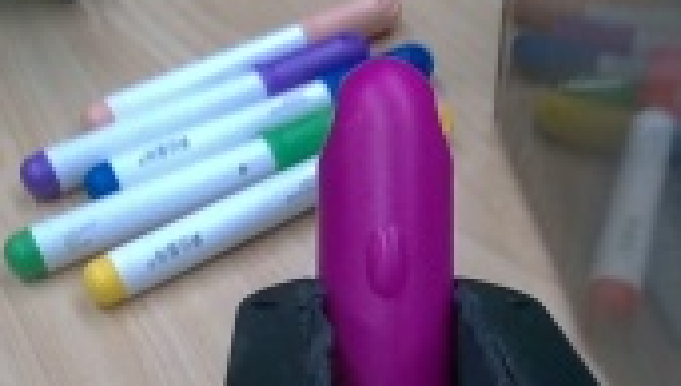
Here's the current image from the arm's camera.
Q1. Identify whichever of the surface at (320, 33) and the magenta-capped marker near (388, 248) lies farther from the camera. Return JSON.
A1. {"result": "surface at (320, 33)"}

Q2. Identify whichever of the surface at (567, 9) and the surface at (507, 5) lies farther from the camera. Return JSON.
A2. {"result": "surface at (507, 5)"}

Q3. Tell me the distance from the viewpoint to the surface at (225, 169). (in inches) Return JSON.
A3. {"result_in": 11.0}

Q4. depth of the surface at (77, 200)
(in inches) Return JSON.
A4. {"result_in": 11.3}

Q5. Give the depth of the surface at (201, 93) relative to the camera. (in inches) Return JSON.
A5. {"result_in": 12.1}

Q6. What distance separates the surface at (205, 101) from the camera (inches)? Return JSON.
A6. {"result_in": 11.9}

